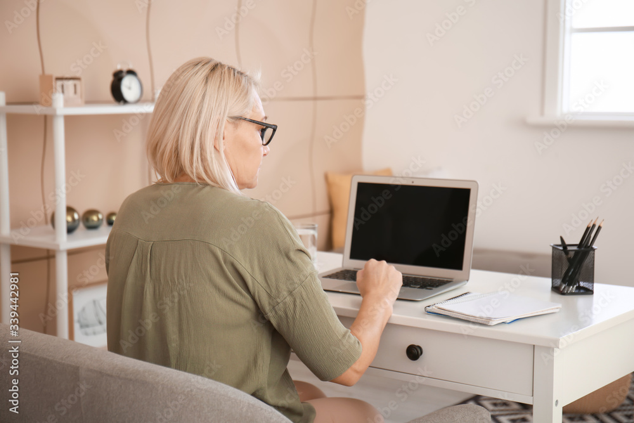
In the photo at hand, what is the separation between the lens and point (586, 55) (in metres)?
3.43

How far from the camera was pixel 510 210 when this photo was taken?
3705 millimetres

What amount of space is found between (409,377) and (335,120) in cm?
264

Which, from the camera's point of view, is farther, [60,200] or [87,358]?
[60,200]

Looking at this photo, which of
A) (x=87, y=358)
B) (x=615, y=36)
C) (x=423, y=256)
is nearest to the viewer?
(x=87, y=358)

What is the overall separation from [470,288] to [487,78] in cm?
222

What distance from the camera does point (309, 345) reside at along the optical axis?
1.23m

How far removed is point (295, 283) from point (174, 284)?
233mm

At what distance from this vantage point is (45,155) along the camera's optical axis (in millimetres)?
2662

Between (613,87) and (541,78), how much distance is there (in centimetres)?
37

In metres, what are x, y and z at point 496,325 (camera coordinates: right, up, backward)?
(0.40, -0.25, -1.42)

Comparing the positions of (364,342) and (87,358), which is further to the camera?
(364,342)

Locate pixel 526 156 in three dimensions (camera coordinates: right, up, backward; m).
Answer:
(1.17, 0.30, -3.62)

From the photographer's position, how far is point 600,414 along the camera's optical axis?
2453 millimetres

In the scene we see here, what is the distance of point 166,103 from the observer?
52.9 inches

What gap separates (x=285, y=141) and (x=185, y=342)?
8.31ft

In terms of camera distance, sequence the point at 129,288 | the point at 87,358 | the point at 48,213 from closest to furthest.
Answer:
the point at 87,358 < the point at 129,288 < the point at 48,213

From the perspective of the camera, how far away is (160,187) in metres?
1.34

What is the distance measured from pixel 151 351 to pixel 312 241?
0.84 meters

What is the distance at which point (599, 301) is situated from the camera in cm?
161

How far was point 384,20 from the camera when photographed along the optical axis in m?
4.04

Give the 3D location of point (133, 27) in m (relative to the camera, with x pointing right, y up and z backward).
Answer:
(-0.82, 0.82, -2.90)

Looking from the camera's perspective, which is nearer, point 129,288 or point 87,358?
point 87,358
